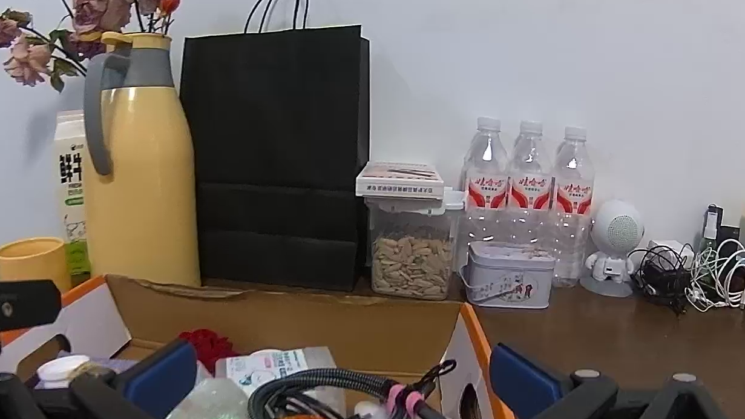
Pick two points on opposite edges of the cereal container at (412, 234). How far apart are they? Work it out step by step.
True size ≈ 10.2 cm
Edges: (369, 248), (454, 242)
Size in the image = √((454 − 369)² + (248 − 242)²) = 85 px
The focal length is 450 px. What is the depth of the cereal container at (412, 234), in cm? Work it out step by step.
Depth = focal length × true size / size in the image = 450 × 10.2 / 85 = 54.0 cm
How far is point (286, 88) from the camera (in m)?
0.53
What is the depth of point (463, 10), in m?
0.57
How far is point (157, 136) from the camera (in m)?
0.45
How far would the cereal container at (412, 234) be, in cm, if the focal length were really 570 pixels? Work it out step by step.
Depth = focal length × true size / size in the image = 570 × 10.2 / 85 = 68.4 cm
